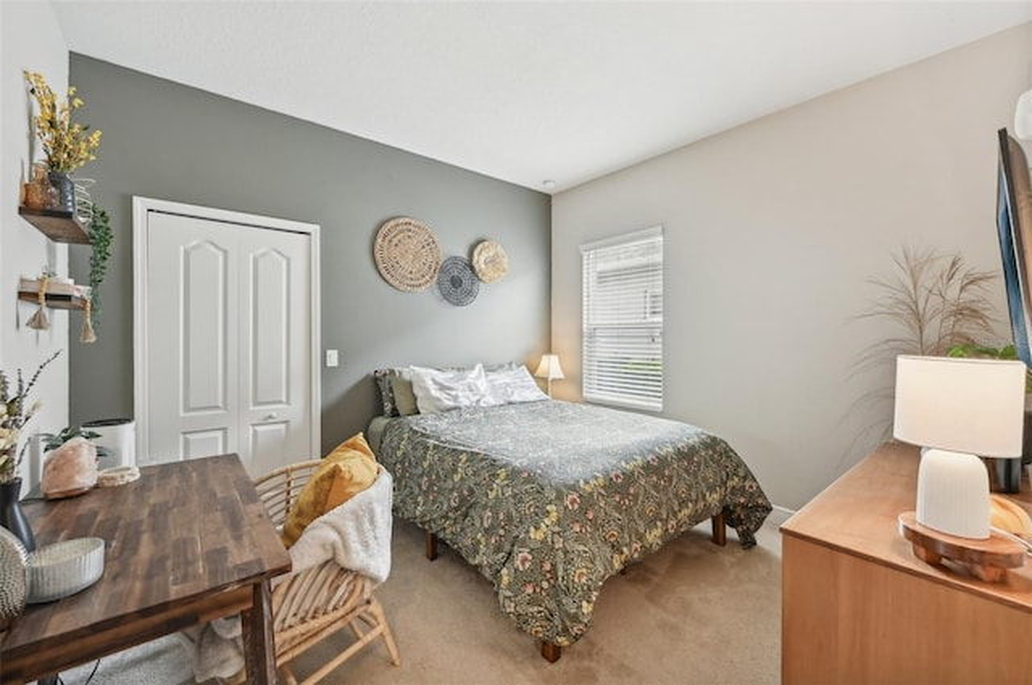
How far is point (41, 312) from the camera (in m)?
1.505
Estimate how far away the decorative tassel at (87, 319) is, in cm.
173.3
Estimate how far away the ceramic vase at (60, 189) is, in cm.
154.7
